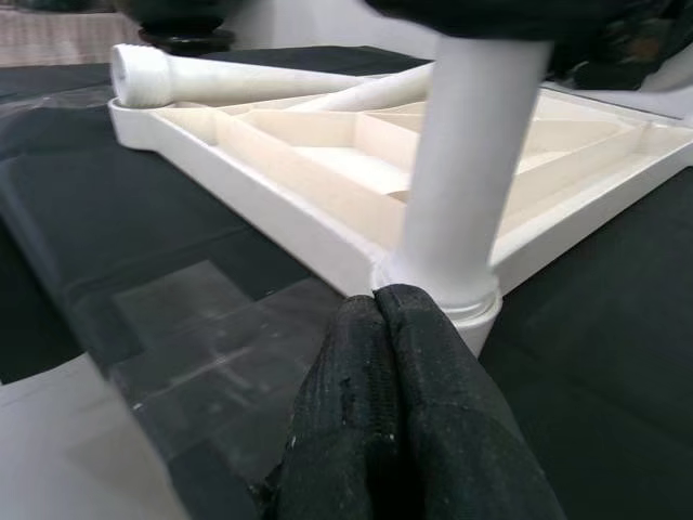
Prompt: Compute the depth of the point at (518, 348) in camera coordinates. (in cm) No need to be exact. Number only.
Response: 19

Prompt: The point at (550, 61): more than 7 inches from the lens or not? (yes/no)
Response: No.

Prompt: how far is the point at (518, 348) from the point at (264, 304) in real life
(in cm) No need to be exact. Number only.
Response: 12

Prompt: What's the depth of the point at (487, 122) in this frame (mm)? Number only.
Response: 130

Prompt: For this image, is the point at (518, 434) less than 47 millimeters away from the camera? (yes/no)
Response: No.

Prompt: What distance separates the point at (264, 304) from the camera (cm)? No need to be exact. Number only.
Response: 20

